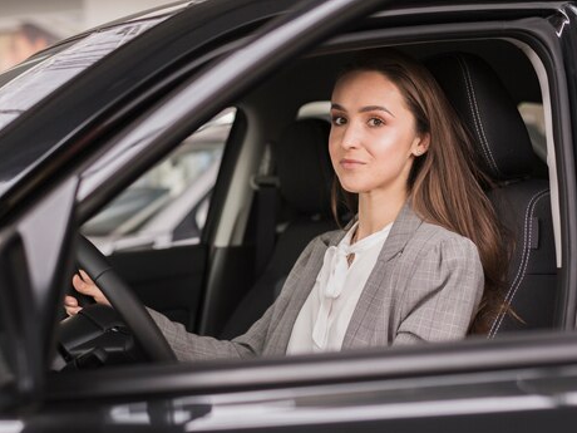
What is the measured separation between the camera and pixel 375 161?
2209mm

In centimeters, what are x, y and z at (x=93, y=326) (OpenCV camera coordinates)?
(-33, 19, 188)

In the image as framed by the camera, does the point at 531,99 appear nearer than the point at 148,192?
Yes

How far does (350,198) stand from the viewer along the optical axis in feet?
9.06

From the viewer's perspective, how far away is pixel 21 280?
113 centimetres

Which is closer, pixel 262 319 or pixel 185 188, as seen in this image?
pixel 262 319

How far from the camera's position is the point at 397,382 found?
1.32 meters

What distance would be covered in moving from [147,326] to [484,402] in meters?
0.52

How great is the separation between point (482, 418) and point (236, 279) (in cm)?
216

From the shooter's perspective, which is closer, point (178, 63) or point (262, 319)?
point (178, 63)

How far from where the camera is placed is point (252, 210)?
349 centimetres

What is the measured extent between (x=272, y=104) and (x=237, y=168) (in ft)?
0.88

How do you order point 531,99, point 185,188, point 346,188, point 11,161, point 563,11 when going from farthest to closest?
point 185,188
point 531,99
point 346,188
point 563,11
point 11,161

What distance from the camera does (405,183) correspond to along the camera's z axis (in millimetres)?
2289

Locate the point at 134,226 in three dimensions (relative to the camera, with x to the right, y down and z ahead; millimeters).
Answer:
(-891, 58, 6359)

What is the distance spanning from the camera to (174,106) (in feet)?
4.49

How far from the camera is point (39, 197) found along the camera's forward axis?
1.35m

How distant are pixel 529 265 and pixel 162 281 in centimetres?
144

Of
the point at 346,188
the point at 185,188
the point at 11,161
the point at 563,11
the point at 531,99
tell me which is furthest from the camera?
the point at 185,188

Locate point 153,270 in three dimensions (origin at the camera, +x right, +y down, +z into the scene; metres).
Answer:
(-0.41, 0.17, 3.37)

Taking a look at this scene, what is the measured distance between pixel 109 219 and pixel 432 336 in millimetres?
5085

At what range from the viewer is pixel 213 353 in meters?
2.19

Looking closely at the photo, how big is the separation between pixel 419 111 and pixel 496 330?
0.47 metres
